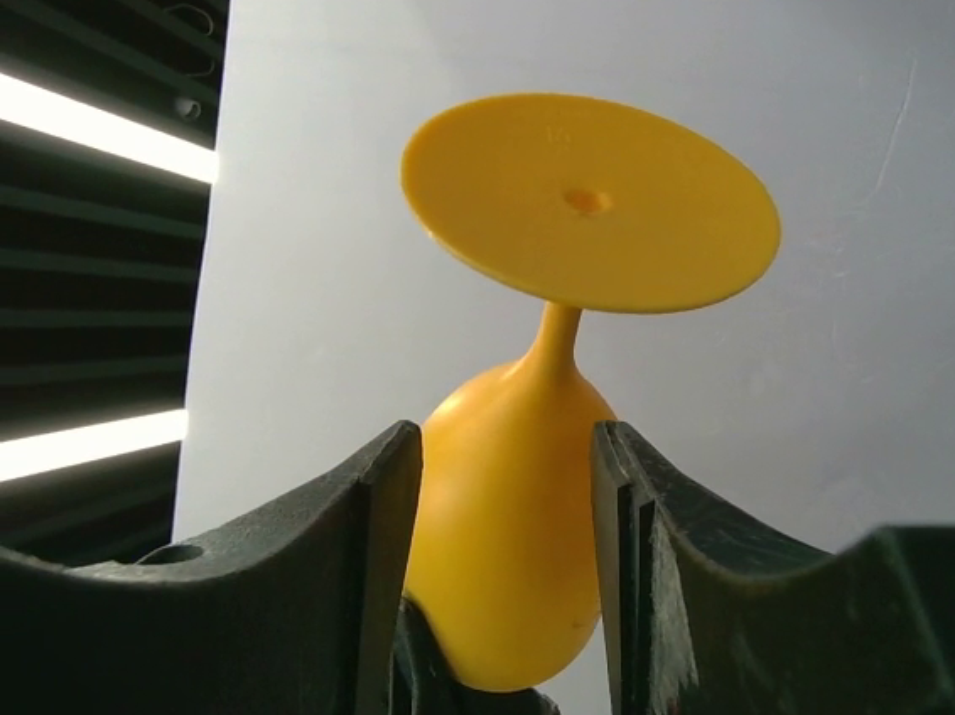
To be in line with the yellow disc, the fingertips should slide 1.8 cm to the right.
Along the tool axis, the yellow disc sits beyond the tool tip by 2.6 cm.
